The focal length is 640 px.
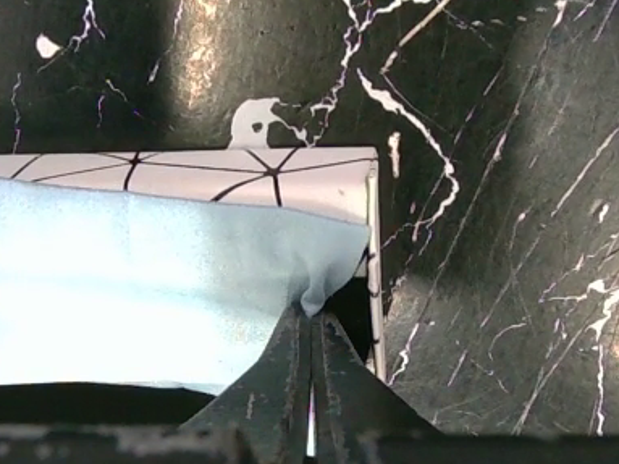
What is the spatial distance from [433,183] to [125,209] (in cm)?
7.3

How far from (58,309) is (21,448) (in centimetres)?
12.9

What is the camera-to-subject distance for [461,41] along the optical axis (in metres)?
0.143

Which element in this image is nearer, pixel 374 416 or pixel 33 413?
pixel 374 416

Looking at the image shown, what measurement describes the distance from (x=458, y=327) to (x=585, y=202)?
4.5 cm

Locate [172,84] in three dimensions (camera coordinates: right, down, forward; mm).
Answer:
(-34, -36, 158)

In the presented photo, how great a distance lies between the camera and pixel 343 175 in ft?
0.448

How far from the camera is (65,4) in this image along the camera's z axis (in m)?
0.155

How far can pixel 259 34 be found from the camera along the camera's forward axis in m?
0.150

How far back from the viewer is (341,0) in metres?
0.144

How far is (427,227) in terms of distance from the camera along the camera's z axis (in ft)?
0.523

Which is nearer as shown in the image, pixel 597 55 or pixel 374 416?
pixel 374 416

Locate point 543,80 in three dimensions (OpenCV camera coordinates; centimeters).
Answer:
(5.3, -3.4, 14.3)

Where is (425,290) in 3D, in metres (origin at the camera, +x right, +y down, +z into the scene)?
(0.031, 0.015, 0.166)

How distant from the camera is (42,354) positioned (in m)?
0.160

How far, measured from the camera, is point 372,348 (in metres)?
0.142

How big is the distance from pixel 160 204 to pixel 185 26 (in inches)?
1.83

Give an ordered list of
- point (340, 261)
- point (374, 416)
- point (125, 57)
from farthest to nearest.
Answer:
point (125, 57) > point (340, 261) > point (374, 416)

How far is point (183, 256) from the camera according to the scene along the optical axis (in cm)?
13.8

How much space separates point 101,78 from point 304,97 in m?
0.052

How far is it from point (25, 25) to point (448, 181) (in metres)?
0.112

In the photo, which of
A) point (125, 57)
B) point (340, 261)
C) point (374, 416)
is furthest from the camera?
point (125, 57)
